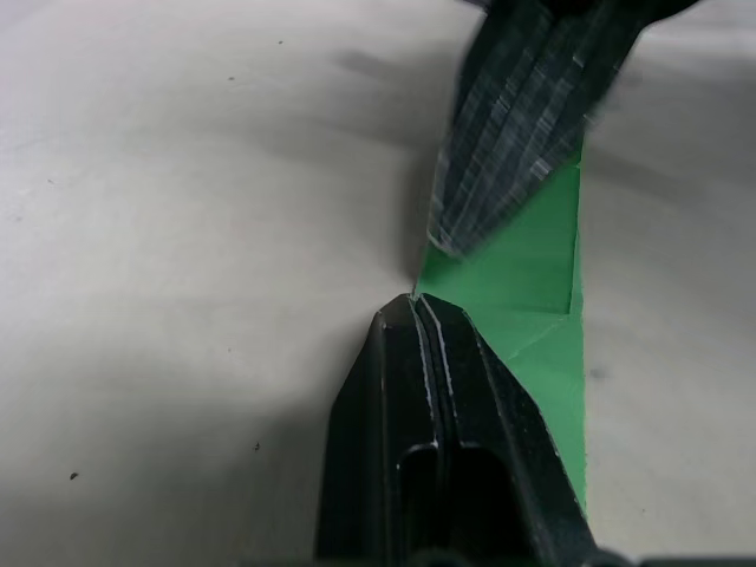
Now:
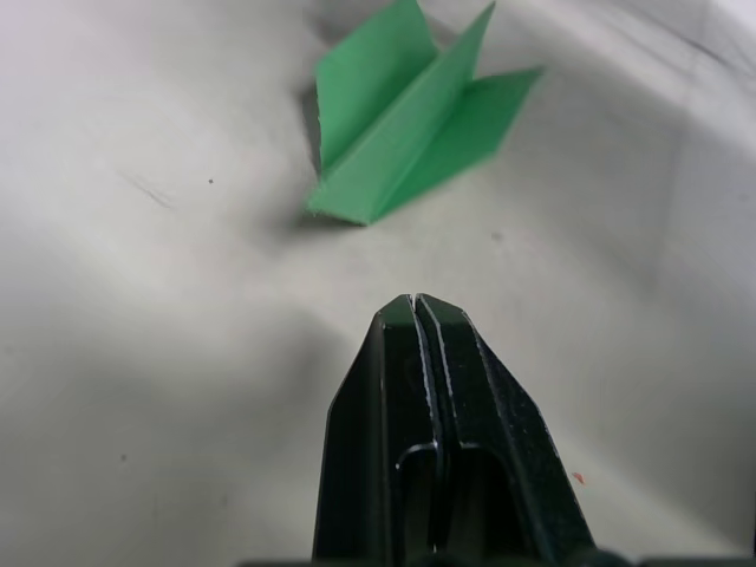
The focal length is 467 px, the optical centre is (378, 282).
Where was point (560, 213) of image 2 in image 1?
[660, 256]
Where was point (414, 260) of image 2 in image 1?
hidden
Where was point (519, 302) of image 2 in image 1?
[682, 467]
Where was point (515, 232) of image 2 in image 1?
[610, 319]
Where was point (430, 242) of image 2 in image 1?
hidden
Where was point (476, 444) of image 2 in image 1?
on the gripper
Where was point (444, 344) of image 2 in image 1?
on the gripper
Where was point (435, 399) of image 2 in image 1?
on the gripper
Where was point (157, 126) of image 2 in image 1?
out of view
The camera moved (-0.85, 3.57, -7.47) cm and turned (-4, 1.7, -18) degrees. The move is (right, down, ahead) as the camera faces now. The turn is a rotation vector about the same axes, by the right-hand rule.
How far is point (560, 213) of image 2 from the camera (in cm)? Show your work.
Match in image 1: (660, 256)
Lens distortion: small
With the camera's turn undone = (660, 256) rotated by (4, -1.7, 18) degrees = (641, 309)
Shift in y = 309 - 213 = 96 px
Pixels from centre = 309 - 282 = 27 px
Depth = (focal length * move down - pixels from centre * move ahead) / shift = (467 * 3.57 - 27 * (-7.47)) / 96 = (1667.19 - (-201.69)) / 96 = 1868.88 / 96 = 19.5 cm
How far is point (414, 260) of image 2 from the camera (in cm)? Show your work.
Match in image 1: hidden, so can't triangulate
Depth by eye ~ 16.1 cm
